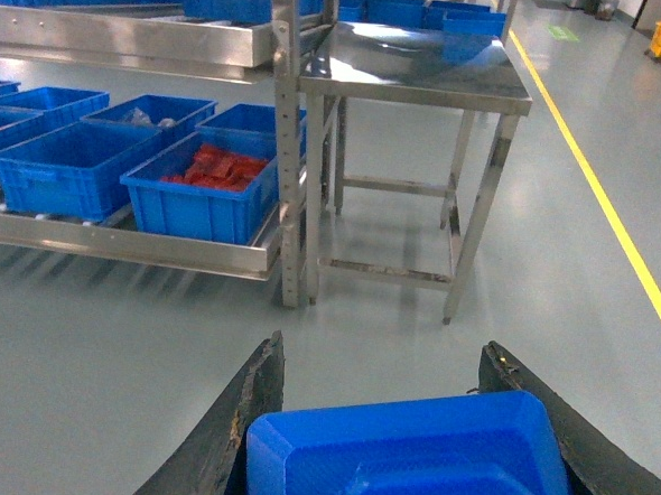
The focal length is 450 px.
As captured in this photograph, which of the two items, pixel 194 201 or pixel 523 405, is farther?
pixel 194 201

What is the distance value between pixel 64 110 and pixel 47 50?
87.9 centimetres

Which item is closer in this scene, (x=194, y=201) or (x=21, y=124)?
(x=194, y=201)

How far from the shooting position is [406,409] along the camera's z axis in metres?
0.067

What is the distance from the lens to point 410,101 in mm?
1079

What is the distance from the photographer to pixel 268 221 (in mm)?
1361

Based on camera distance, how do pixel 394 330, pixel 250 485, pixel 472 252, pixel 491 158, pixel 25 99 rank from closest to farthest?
pixel 250 485
pixel 491 158
pixel 472 252
pixel 394 330
pixel 25 99

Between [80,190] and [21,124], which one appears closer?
[80,190]

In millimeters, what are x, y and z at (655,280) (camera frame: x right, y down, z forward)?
(1298, 132, 1758)

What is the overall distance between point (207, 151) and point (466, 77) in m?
0.879

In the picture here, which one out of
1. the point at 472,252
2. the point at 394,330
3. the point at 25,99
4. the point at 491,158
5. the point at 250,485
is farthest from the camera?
the point at 25,99

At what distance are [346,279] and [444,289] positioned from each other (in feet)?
1.312

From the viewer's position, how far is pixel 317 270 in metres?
1.478

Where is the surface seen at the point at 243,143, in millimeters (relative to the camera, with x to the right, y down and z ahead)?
(-296, -355, 1572)

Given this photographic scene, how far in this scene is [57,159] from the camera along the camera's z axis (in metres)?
1.517

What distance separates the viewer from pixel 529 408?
71mm

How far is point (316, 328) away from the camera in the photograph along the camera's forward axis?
4.884 feet

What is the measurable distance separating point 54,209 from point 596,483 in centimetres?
150.0

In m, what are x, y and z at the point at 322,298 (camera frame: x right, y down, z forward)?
(-0.029, 0.181, 1.598)

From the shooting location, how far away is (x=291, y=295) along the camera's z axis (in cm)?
150.3

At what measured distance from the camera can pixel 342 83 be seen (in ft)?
3.547

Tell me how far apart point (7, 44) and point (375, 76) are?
0.799m

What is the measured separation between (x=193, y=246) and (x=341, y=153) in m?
0.817
